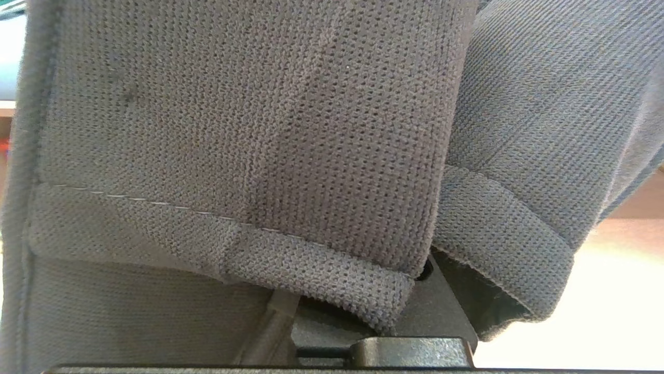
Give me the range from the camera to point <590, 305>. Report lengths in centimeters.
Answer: Approx. 80.4 cm
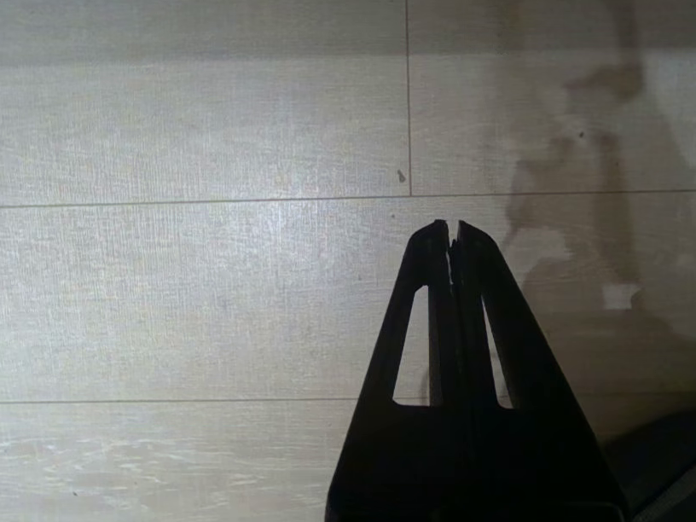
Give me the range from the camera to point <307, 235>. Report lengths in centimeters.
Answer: Approx. 52.1 cm
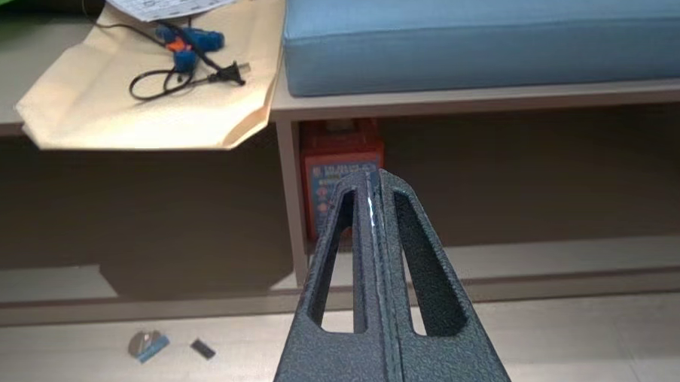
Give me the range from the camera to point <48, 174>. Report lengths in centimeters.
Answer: Approx. 105.1 cm
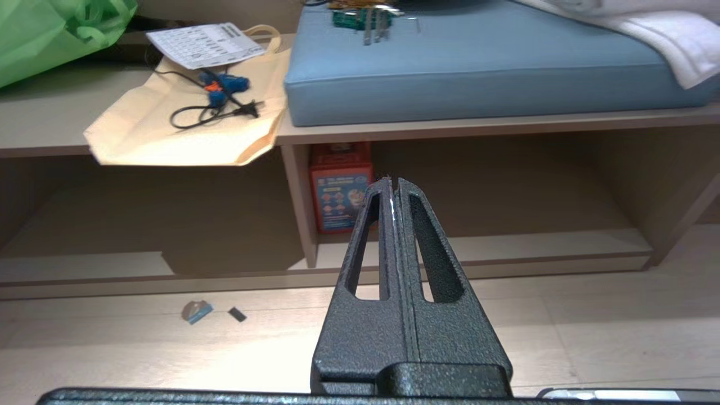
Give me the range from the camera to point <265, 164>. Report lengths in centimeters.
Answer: Approx. 109.7 cm
